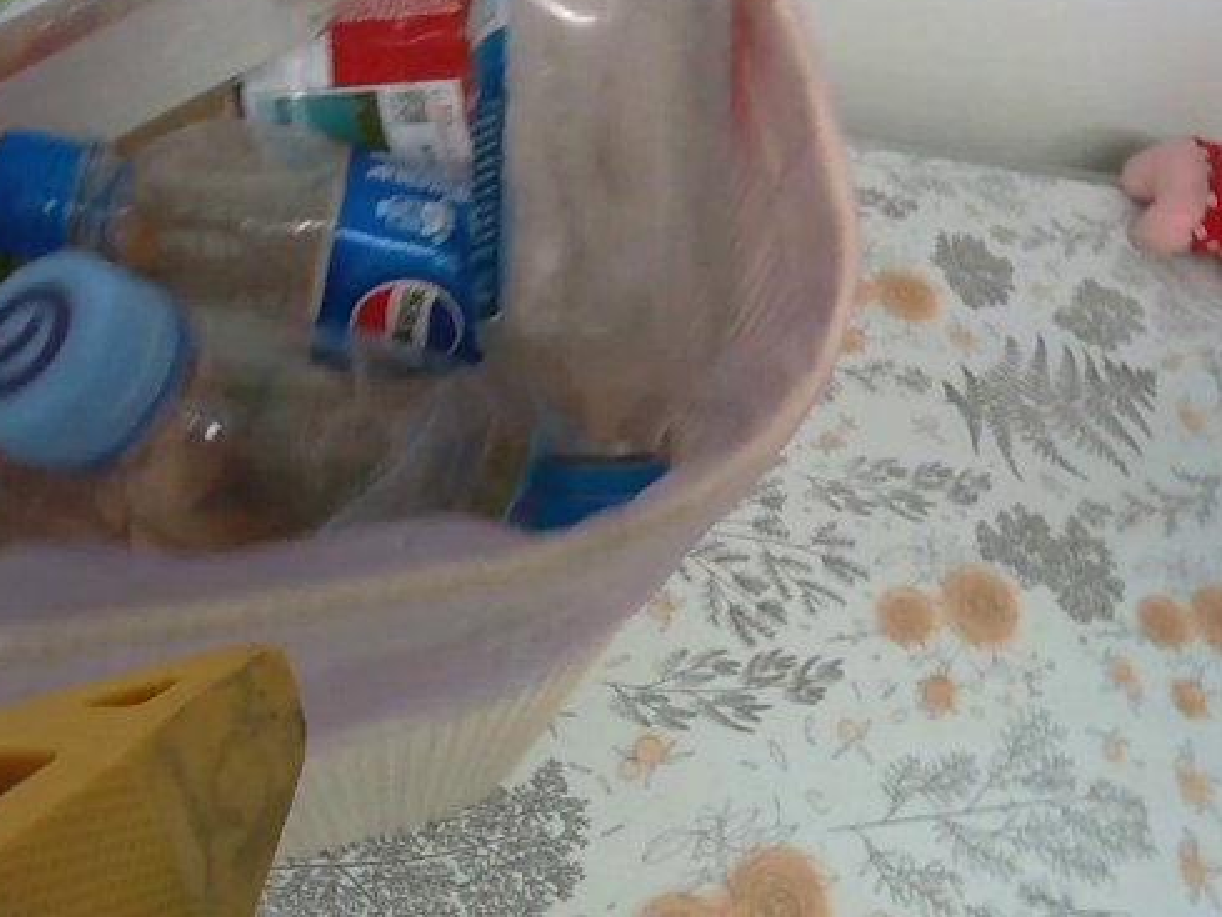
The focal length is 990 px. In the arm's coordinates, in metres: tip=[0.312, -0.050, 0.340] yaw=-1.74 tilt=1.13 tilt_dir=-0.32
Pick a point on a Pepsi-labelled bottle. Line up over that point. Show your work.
Pepsi-labelled bottle: pixel (368, 261)
Going straight down, the gripper lands: below the picture
Offset right in the picture ≈ -0.069 m
Offset up in the picture ≈ 0.127 m
Picture right, in the arm's axes = (cos(yaw), sin(yaw)) = (cos(-1.74), sin(-1.74)) = (-0.168, -0.986)
Picture up, in the arm's axes = (-sin(yaw), cos(yaw)) = (0.986, -0.168)
Move = offset right · picture right + offset up · picture up = -0.069 · (-0.168, -0.986) + 0.127 · (0.986, -0.168) = (0.137, 0.047) m
New position = tip + move = (0.312, -0.050) + (0.137, 0.047) = (0.449, -0.003) m
Length of the move = √(0.137² + 0.047²) = 0.145 m
Lined up before the move (within 0.02 m)? 0.145 ≥ 0.02, so no
